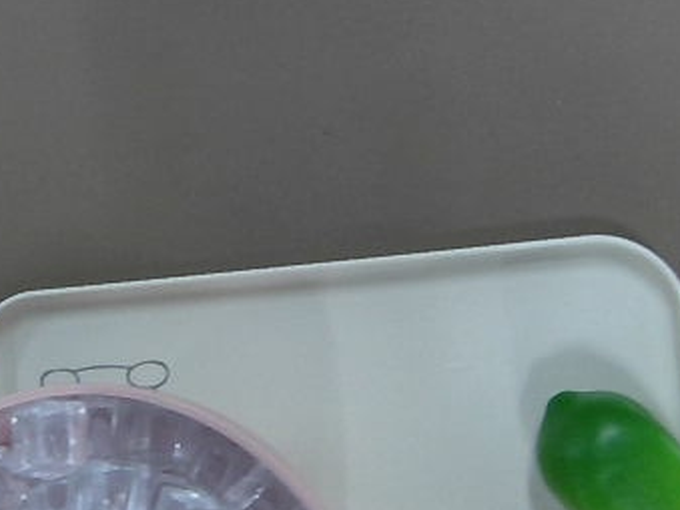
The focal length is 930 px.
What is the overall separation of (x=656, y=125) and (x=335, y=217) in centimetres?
13.8

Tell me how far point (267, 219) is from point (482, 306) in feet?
0.325

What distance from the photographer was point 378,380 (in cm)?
39.9

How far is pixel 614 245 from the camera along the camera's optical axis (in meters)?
0.381

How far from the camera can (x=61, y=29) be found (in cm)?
41.8

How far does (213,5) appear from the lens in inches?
16.11

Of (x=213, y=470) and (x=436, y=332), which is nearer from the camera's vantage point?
(x=213, y=470)

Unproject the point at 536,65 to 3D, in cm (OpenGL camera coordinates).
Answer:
(8.3, 8.0, -39.1)

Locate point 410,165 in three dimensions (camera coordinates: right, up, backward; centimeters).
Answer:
(3.0, 3.8, -39.9)

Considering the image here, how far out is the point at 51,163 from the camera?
0.420 meters

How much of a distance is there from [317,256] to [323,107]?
0.065 m

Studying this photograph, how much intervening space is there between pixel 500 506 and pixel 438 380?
56 millimetres

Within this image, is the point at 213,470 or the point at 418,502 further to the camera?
the point at 418,502

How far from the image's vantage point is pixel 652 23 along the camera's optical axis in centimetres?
38.5

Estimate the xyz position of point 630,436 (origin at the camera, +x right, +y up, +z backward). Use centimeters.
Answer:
(10.5, -6.5, -34.7)

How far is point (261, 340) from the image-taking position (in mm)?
405

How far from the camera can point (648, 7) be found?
0.385 m

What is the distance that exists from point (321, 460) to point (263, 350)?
0.173 ft

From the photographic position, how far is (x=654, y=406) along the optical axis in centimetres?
38.3

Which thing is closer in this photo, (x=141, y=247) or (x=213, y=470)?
(x=213, y=470)

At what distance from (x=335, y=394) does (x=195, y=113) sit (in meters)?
0.138
